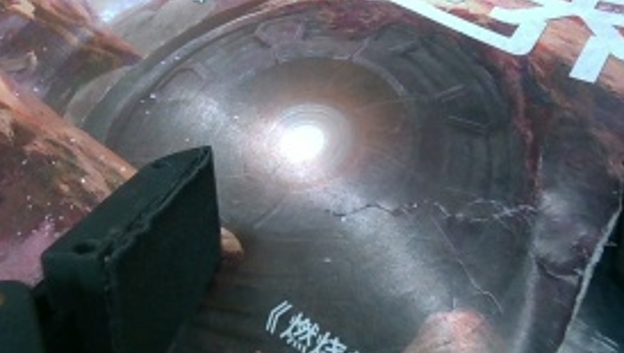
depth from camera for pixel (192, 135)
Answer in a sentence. Pixel (192, 135) has a depth from the camera of 4 inches.
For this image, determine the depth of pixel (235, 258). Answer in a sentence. The image puts pixel (235, 258) at a depth of 4 inches.
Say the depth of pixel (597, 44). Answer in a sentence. Pixel (597, 44) lies at roughly 4 inches from the camera.
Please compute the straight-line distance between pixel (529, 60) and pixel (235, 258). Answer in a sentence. As the crow flies, pixel (529, 60) to pixel (235, 258) is 3 inches.
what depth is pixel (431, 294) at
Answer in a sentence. The range from the camera to pixel (431, 294) is 3 inches.
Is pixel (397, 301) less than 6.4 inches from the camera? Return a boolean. True
